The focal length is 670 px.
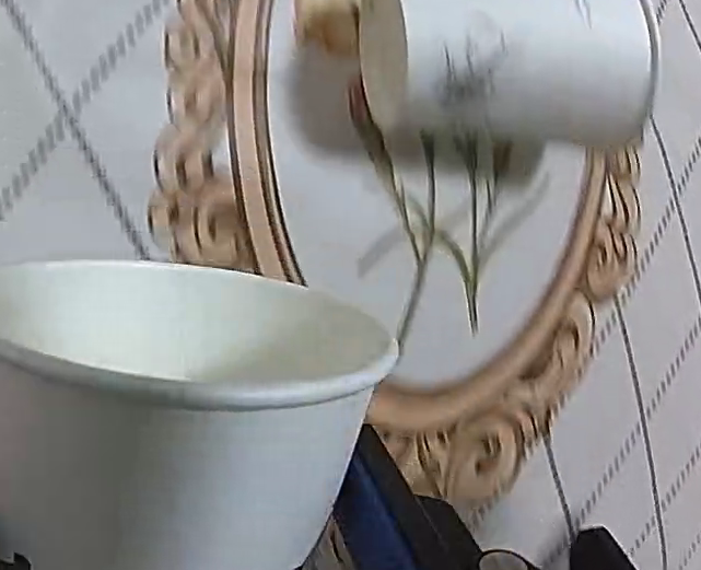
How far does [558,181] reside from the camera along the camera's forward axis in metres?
0.281

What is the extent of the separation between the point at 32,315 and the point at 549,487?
0.258 metres

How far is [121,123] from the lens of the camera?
8.44 inches

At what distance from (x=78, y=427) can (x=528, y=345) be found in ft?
0.785

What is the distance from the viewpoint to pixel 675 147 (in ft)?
1.008

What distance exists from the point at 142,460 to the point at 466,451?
0.226 m

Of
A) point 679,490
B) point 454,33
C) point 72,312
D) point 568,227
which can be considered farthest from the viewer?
point 679,490

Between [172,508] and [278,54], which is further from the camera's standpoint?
[278,54]

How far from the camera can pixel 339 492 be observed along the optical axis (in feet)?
0.366

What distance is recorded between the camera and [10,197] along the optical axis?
0.204 m

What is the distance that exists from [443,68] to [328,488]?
0.464 feet

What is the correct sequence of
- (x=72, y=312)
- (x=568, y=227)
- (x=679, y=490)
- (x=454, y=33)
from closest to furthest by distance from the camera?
(x=72, y=312)
(x=454, y=33)
(x=568, y=227)
(x=679, y=490)

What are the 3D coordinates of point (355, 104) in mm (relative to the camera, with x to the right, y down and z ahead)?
(4, -66, 244)

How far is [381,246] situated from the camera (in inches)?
9.99

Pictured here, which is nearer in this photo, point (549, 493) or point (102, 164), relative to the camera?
point (102, 164)

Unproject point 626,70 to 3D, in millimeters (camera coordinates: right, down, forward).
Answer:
(95, -67, 204)

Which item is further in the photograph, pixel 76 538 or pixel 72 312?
pixel 72 312

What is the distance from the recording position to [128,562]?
0.080 meters

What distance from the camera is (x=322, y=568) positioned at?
0.266 m

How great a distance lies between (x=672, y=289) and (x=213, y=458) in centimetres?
30.1

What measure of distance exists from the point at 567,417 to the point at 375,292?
11.8cm

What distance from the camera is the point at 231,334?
141 millimetres

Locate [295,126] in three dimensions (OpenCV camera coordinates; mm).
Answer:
(-18, -56, 236)
